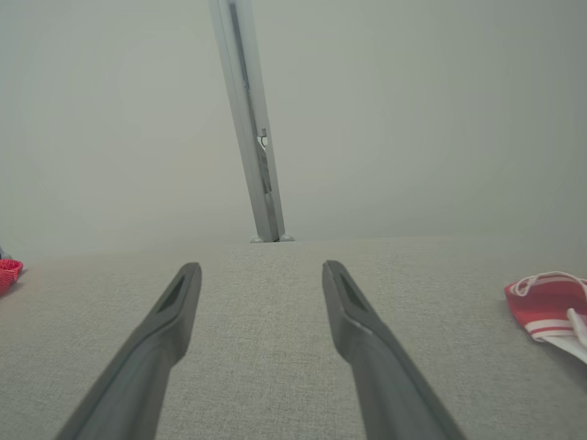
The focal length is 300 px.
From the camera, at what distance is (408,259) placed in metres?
0.369

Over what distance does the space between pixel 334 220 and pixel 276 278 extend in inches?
16.12

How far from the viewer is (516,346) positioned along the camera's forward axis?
0.240 metres

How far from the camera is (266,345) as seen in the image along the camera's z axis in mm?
256

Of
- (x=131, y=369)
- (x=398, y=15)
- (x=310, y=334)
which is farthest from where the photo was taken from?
(x=398, y=15)

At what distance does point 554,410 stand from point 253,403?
190 mm

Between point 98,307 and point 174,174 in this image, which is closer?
point 98,307

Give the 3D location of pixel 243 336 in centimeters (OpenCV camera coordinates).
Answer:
(-4.6, 10.5, 26.8)

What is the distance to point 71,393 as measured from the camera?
0.749 feet

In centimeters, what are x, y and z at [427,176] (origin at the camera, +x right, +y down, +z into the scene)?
(27.8, -9.2, 66.5)

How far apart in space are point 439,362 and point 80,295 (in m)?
0.415

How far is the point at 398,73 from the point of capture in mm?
588

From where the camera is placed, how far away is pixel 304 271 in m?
0.365

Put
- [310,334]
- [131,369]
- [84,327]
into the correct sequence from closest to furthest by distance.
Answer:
[131,369], [310,334], [84,327]

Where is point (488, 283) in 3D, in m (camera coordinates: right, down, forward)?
(0.190, 0.062, 0.315)

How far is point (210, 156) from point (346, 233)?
375 millimetres

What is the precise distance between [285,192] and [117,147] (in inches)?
17.56

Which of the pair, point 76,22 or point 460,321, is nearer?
point 460,321

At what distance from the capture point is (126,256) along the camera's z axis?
0.477 m

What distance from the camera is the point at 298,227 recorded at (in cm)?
76.4

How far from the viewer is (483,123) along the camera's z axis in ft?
1.994

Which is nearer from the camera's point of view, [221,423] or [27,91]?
[221,423]

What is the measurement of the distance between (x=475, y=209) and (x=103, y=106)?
2.887ft
